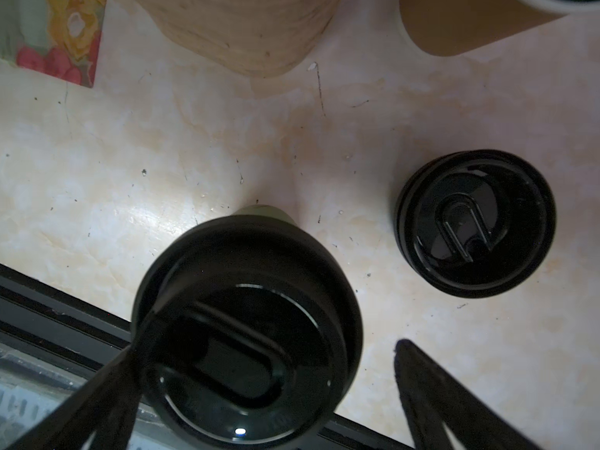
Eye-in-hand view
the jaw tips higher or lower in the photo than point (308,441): higher
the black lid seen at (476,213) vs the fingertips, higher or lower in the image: higher
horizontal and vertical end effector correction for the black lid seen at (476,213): right by 14 cm, then up by 0 cm
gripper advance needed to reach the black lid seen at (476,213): 10 cm
